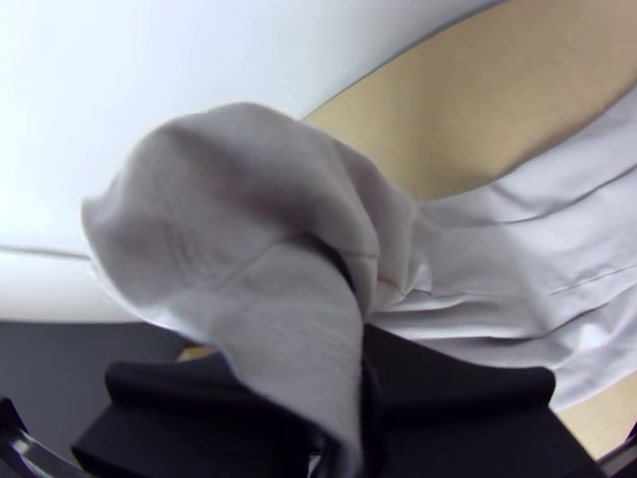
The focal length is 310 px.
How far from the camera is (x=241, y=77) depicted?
0.917ft

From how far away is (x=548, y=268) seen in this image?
0.622ft

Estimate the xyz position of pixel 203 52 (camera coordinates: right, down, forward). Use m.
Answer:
(-0.109, -0.175, 0.234)

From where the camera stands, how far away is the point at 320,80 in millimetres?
320

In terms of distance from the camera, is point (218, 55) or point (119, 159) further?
point (119, 159)

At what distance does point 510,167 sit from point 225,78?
28.4 cm

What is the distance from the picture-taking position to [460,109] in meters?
0.25

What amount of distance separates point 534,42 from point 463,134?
140 millimetres

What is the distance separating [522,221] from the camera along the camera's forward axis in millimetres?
206

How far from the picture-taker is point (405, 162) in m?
0.28

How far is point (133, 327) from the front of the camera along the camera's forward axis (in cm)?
101.2

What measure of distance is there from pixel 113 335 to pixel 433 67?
4.036 ft

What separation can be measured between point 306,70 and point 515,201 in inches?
9.77

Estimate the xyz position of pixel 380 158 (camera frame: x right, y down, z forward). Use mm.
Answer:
(62, -81, 294)

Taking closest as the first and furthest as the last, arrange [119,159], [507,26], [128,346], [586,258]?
[586,258] → [507,26] → [119,159] → [128,346]

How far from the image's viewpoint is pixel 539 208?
0.663 feet

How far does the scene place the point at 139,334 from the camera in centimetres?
102.0

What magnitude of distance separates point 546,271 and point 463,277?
76 millimetres

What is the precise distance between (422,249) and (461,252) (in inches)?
1.19

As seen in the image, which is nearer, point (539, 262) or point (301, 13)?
point (539, 262)

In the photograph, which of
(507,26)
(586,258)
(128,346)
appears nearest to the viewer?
(586,258)

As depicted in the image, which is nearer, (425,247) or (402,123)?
(425,247)

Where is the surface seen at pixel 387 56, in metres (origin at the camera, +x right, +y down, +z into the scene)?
(0.080, -0.216, 0.307)
